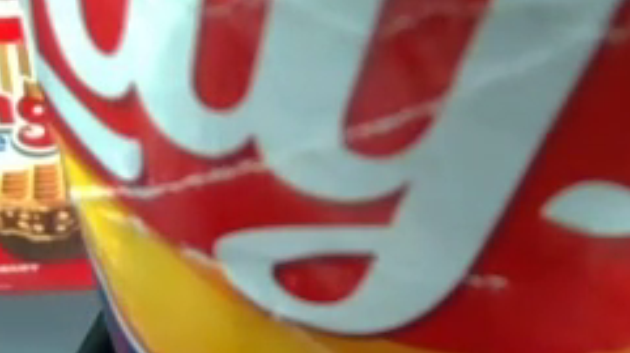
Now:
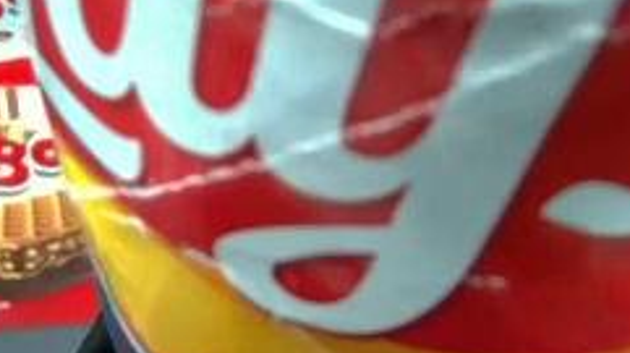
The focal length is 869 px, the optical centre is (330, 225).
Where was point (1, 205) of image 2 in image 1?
[31, 166]
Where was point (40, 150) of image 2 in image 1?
hidden
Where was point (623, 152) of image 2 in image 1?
on the gripper
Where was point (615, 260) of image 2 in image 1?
on the gripper
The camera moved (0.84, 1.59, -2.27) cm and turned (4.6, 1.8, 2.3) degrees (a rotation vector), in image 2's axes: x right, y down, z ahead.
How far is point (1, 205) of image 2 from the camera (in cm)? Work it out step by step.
Same point in image 1: (31, 166)
Lens distortion: small
Corrected for the turn = (31, 166) rotated by (-4.6, -1.8, -2.3) degrees = (0, 248)
Parallax in y = 248 - 205 = 43 px
Pixels from centre = 248 - 225 = 23 px
Depth = (focal length * move down - pixels from centre * move ahead) / parallax = (869 * 1.59 - 23 * (-2.27)) / 43 = (1381.71 - (-52.21)) / 43 = 1433.92 / 43 = 33.3 cm
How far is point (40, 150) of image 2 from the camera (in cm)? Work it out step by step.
Same point in image 1: hidden, so can't triangulate
Depth by eye ~ 31.7 cm
